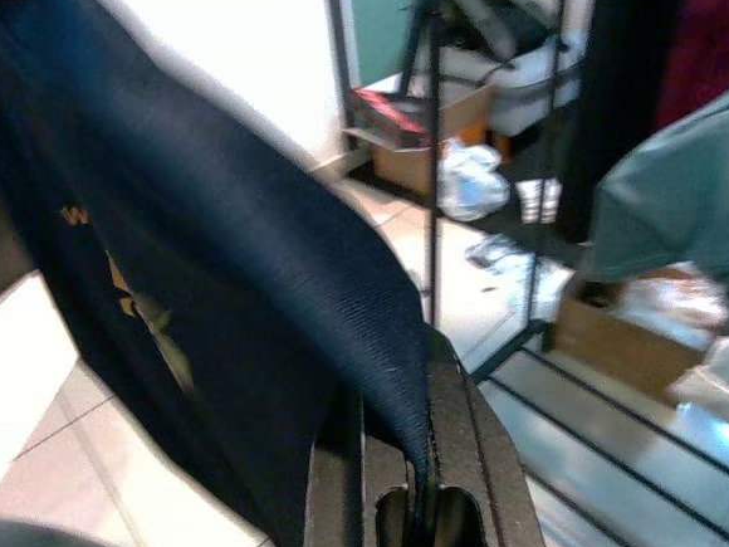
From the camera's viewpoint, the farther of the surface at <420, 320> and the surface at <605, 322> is the surface at <605, 322>.
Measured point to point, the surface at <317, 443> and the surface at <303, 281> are 24 mm apart.
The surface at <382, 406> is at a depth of 74 mm.
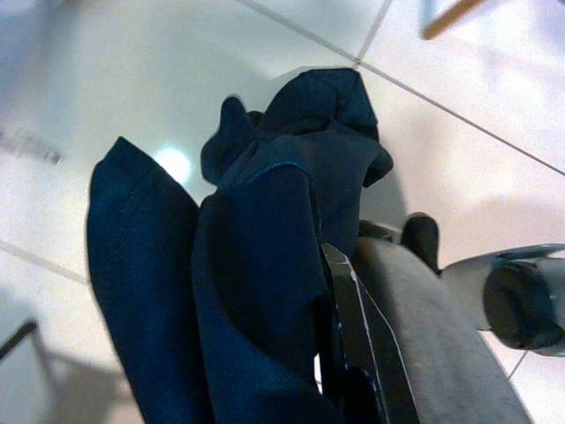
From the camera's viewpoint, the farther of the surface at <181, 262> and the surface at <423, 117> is the surface at <423, 117>.
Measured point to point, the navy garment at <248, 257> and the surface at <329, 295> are 26 mm apart.
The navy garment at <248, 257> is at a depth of 97 mm.
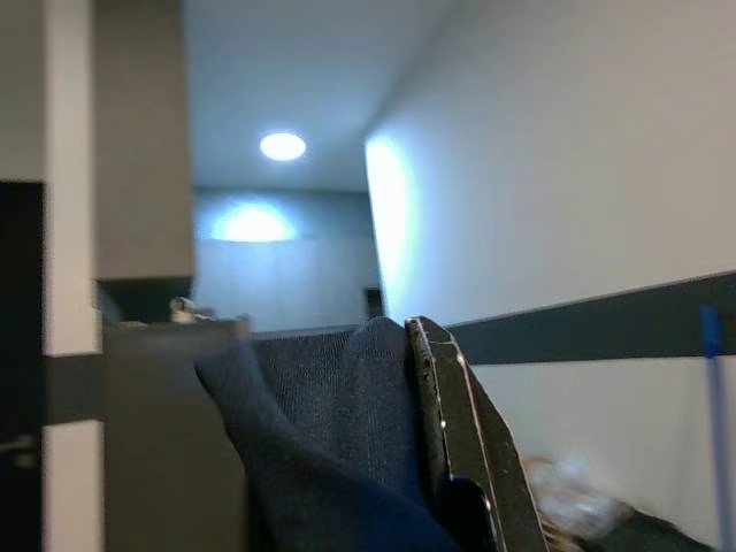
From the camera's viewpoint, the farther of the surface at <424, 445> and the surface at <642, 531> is the surface at <642, 531>.
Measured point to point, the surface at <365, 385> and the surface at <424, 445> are 16 mm apart.
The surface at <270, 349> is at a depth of 93 mm.
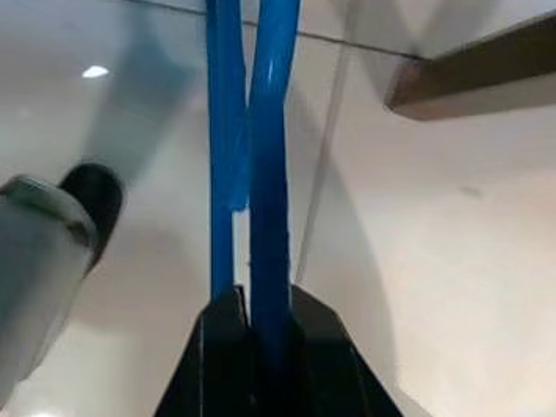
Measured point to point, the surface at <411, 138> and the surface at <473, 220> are 107 mm apart.
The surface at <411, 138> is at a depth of 636 mm.
